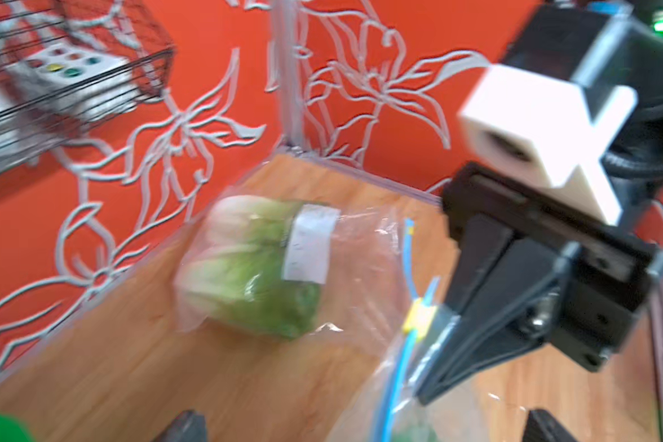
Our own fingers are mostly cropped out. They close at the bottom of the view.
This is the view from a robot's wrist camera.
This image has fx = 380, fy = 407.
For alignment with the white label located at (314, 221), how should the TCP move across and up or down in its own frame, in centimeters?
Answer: It's 7.3 centimeters left and 15.7 centimeters down in the gripper's frame.
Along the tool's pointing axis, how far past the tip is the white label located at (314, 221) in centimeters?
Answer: 40.0 centimeters ahead.
